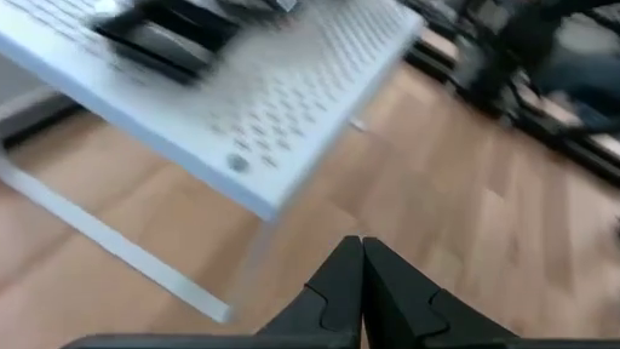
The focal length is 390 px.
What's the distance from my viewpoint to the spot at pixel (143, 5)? 230 millimetres
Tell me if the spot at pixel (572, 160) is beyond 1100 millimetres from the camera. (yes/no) no
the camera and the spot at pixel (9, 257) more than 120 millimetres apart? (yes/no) yes
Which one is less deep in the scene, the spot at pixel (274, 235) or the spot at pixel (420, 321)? the spot at pixel (420, 321)
